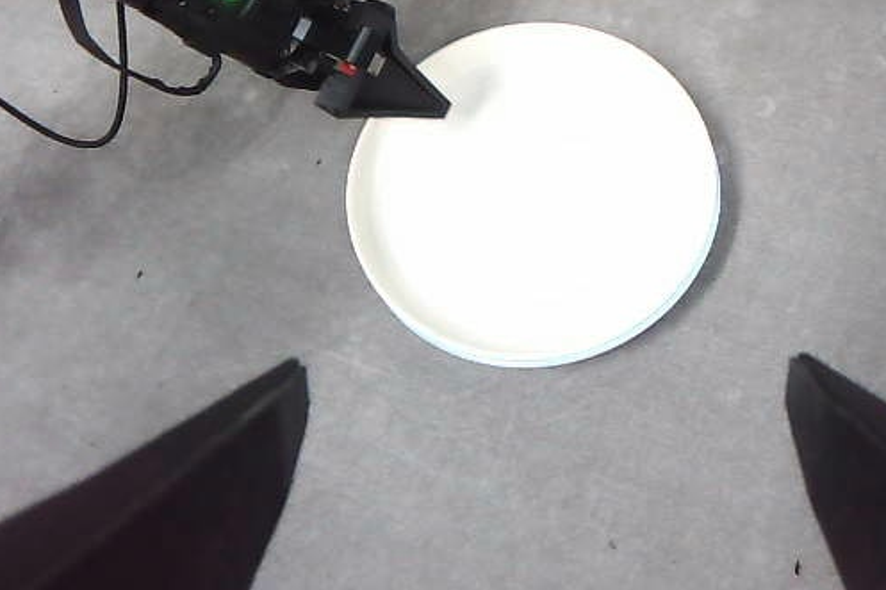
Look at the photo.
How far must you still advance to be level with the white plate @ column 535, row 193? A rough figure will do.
33 centimetres more.

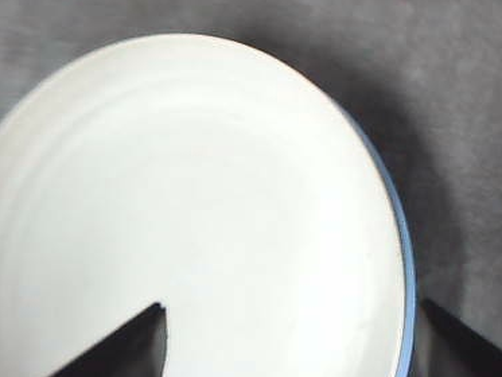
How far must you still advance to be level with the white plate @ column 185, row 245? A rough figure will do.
13 centimetres more.

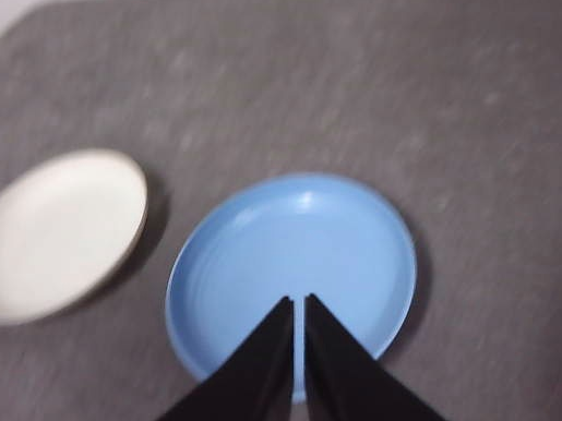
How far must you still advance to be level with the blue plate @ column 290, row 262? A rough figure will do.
26 centimetres more.

